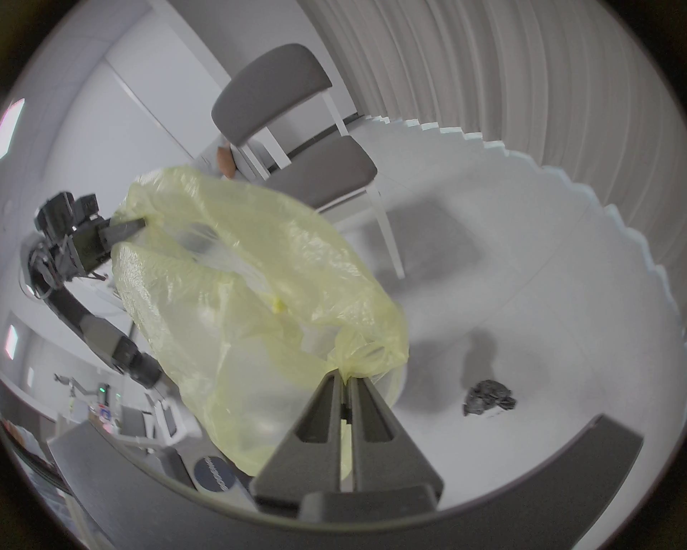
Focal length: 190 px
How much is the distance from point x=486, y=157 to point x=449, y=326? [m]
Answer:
1.016
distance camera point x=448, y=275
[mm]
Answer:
600
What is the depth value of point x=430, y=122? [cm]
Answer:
117.7
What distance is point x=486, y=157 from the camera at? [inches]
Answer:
31.1
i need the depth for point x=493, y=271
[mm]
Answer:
530
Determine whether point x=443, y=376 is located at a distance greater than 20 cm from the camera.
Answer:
yes
